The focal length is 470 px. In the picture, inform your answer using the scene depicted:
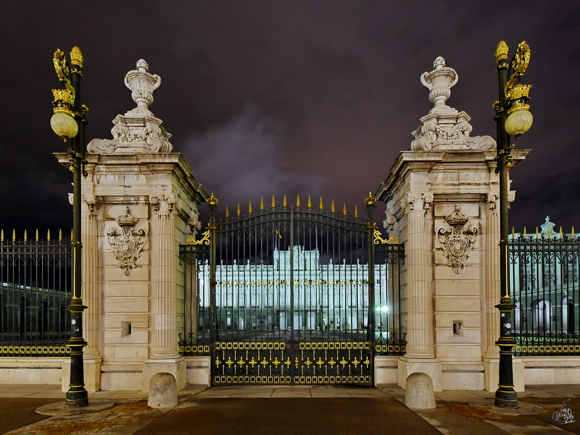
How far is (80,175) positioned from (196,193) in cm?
436

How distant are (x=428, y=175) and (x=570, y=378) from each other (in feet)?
22.2

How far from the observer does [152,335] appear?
1257cm

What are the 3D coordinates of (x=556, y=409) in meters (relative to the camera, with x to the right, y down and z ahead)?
(5.65, 4.07, 9.98)

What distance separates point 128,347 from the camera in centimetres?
1264

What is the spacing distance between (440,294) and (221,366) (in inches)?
250

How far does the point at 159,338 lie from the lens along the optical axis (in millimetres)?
12297

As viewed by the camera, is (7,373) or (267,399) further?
(7,373)

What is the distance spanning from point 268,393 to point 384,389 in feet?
9.84

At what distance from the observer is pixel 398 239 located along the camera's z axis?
1487cm

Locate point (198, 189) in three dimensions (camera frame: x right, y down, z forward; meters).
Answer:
(-2.97, -0.91, 15.38)

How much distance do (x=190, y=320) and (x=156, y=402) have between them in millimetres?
2938

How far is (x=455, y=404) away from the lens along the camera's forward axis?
34.2ft

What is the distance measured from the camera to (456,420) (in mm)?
9086

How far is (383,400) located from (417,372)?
112cm

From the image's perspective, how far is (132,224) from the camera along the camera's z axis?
12.8 metres

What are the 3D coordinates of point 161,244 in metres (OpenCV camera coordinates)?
(-3.45, 0.72, 12.66)

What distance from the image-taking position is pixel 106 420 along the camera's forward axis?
30.3 feet

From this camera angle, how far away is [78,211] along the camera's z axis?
35.1 feet
